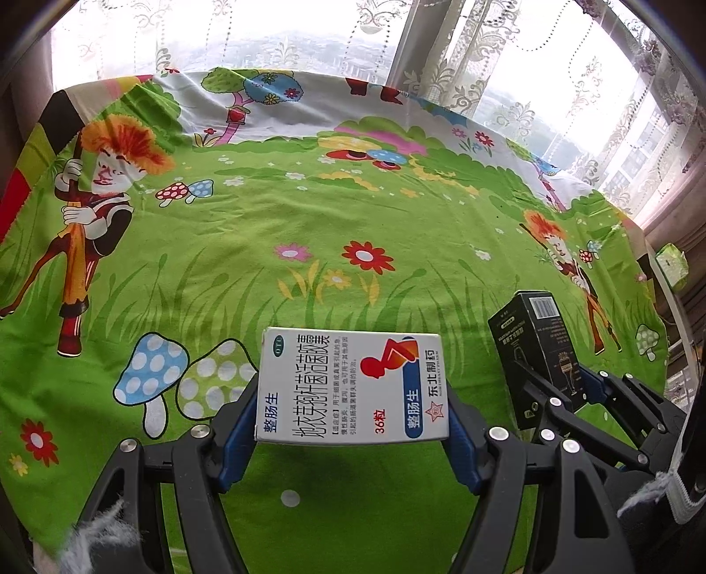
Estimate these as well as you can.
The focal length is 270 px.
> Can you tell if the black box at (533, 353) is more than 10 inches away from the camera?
No.
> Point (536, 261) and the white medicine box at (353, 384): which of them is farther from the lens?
point (536, 261)
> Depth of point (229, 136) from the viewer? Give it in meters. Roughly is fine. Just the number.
0.29
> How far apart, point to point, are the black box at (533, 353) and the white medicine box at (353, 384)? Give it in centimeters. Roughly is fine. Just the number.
12
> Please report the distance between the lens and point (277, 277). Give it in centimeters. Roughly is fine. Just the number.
18
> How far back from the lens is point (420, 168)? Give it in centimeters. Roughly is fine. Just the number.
33
